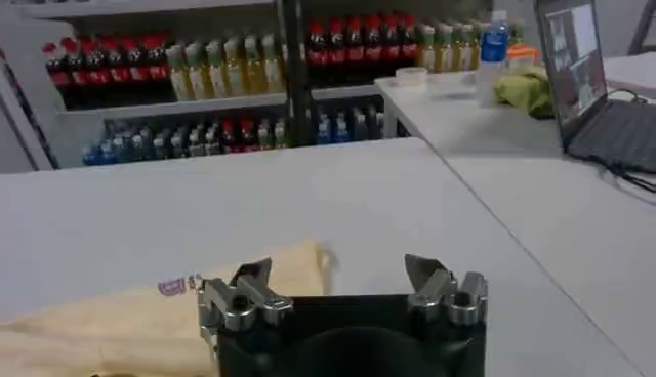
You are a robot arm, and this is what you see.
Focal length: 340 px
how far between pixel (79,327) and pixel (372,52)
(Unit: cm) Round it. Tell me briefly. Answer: Measured point to point, pixel (79,327) and pixel (372,52) are 127 cm apart.
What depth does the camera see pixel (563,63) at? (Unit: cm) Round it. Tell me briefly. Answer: In camera coordinates, pixel (563,63) has a depth of 58 cm.
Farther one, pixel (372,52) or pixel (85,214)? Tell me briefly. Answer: Comparing pixel (372,52) with pixel (85,214), the object at greater depth is pixel (372,52).
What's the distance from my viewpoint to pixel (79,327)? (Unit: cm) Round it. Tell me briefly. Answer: The range from the camera to pixel (79,327) is 31 cm.
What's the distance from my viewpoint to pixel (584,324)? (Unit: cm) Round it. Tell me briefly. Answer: From where the picture was taken, pixel (584,324) is about 29 cm away.
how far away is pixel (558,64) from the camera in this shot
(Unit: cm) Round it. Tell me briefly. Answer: From the lens, pixel (558,64) is about 56 cm away.
